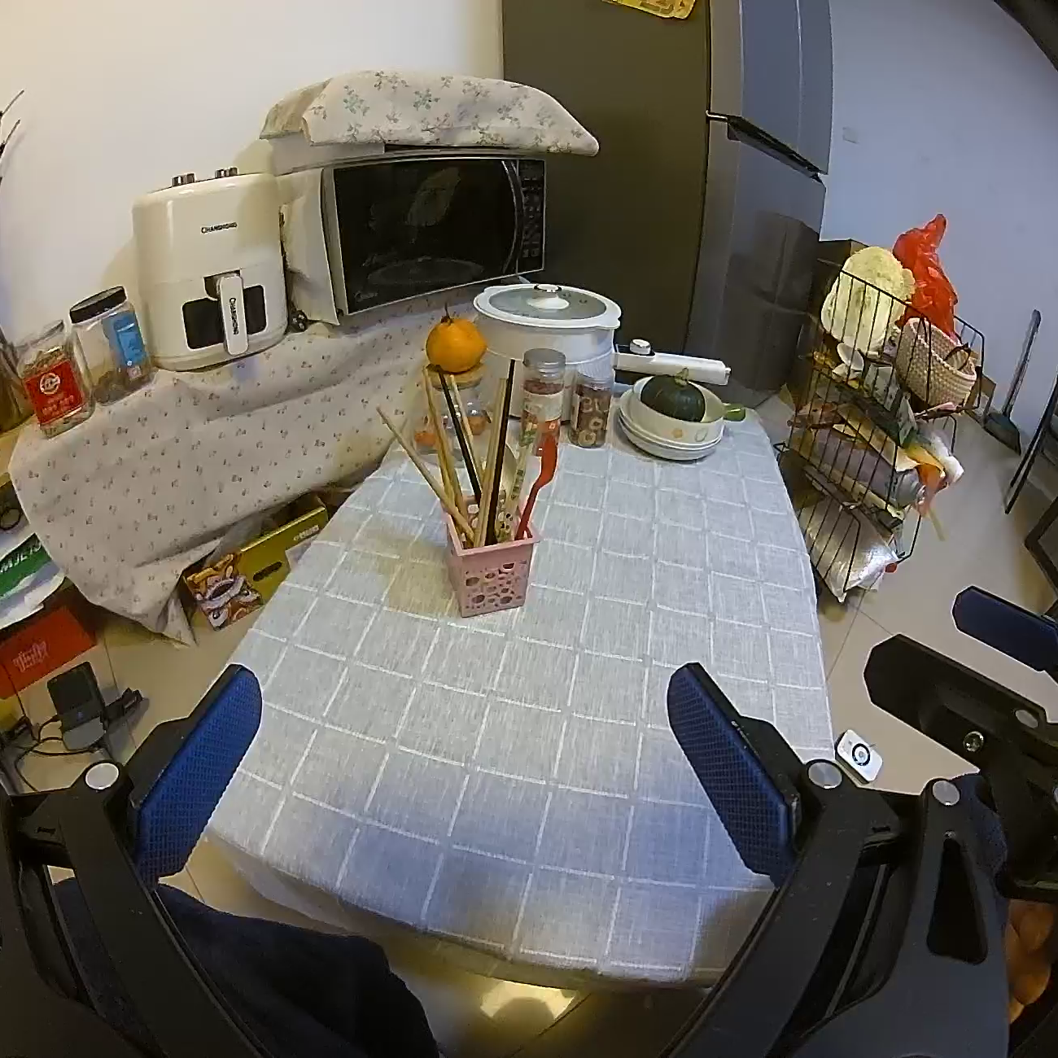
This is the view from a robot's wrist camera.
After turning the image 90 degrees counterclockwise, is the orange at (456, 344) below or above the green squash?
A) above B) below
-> B
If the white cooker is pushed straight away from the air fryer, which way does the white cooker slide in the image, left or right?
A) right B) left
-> A
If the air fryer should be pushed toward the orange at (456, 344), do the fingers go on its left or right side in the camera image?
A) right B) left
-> B
